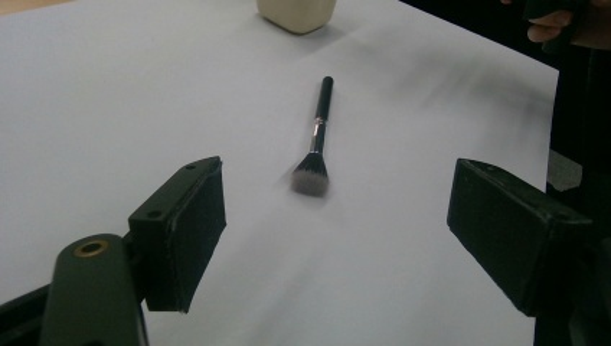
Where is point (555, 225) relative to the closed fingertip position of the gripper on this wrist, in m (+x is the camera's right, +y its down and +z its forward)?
(0.039, 0.008, -0.051)

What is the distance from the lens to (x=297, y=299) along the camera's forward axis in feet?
0.583

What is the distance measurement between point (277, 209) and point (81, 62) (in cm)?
22.4

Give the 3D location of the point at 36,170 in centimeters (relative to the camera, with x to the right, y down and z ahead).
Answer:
(-17.0, -0.2, 19.6)

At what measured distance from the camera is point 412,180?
262mm

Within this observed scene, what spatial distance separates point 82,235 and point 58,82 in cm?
15.2

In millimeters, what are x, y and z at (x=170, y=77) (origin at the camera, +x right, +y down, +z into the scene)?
(-124, -88, 286)

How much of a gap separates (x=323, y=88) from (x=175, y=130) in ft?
0.478

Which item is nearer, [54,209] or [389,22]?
[54,209]

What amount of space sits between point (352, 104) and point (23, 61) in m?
0.288

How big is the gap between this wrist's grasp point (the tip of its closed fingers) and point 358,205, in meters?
0.126

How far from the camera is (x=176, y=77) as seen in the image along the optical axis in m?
0.288

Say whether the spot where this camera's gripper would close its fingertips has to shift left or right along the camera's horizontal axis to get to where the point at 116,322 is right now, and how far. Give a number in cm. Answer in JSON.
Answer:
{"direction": "left", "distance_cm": 3.9}

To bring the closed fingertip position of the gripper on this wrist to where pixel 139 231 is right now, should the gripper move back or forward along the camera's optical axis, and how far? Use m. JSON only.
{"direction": "back", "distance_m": 0.044}

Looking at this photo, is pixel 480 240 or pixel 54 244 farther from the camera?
pixel 54 244

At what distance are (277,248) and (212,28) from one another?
0.929 feet

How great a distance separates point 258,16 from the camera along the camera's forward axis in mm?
396

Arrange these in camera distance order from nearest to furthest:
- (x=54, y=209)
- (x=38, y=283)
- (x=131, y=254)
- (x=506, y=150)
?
(x=131, y=254), (x=38, y=283), (x=54, y=209), (x=506, y=150)

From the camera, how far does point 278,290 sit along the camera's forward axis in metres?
0.179

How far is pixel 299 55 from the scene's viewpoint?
355 millimetres

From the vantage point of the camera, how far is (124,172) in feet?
0.685

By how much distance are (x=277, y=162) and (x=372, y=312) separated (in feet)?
0.410

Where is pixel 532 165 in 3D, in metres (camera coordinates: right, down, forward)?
(0.226, -0.008, 0.309)

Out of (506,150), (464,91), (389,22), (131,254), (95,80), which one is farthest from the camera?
(389,22)

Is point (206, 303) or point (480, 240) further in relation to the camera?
point (206, 303)

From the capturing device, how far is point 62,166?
202 mm

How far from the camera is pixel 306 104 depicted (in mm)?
300
